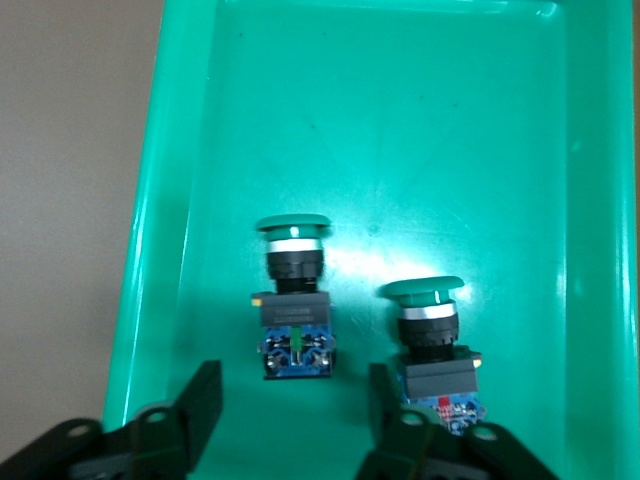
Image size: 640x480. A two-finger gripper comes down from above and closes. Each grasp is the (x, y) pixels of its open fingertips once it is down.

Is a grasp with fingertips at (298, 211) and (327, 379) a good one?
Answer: Yes

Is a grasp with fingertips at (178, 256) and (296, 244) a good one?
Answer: No

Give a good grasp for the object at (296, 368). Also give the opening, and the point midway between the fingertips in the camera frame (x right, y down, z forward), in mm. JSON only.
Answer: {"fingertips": [[238, 298], [349, 293]], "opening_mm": 59, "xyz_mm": [-15, 29, 206]}

